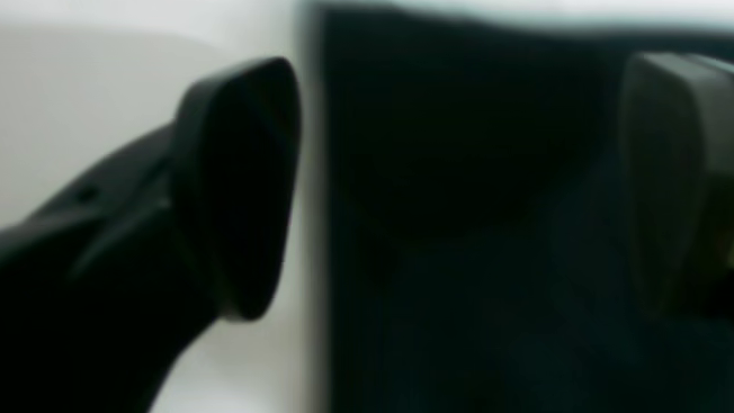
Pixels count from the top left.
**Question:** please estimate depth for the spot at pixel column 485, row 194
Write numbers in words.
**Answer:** Fifteen centimetres.

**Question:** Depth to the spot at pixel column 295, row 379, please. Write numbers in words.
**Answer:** Fifteen centimetres.

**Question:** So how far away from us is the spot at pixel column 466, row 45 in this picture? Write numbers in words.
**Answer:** Fourteen centimetres.

